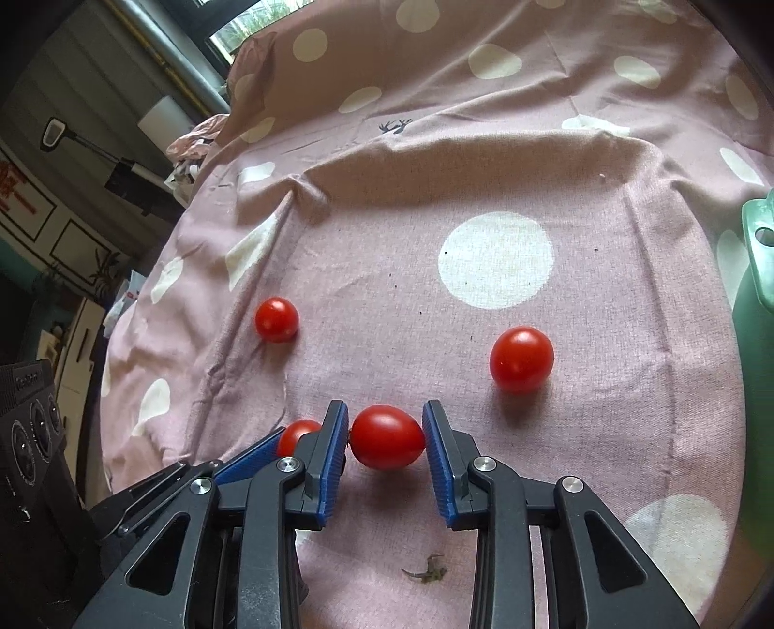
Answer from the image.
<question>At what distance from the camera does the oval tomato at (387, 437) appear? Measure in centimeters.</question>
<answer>11.2 cm.</answer>
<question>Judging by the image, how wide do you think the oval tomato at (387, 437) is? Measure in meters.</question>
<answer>0.031 m wide.</answer>
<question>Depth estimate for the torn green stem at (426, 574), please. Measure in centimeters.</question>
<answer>Roughly 9.9 cm from the viewpoint.</answer>
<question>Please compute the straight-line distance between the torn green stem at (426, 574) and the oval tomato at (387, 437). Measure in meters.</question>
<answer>roughly 0.069 m</answer>
